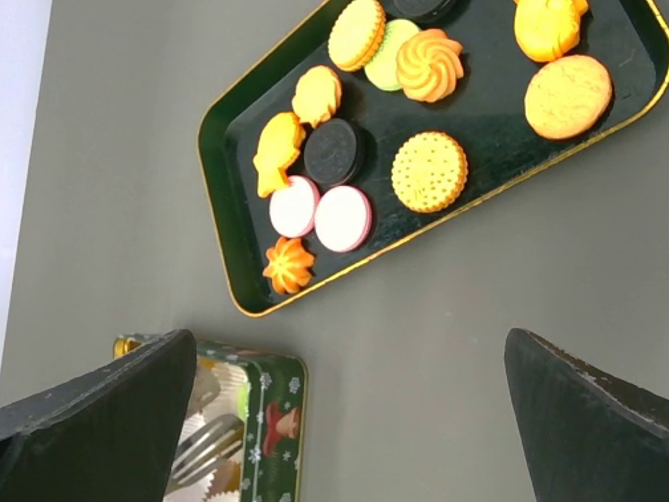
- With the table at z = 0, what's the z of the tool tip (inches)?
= 6.4
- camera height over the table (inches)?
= 11.1
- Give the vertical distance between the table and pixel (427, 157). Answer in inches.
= 0.6
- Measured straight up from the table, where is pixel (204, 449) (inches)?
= 1.2
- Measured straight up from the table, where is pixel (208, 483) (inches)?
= 1.2
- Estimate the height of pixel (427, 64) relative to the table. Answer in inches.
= 0.9
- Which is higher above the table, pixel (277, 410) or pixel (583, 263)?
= pixel (277, 410)
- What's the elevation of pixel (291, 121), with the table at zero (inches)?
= 0.7
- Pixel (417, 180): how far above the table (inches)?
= 0.6
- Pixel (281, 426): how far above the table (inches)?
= 0.9
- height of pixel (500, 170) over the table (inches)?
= 0.0
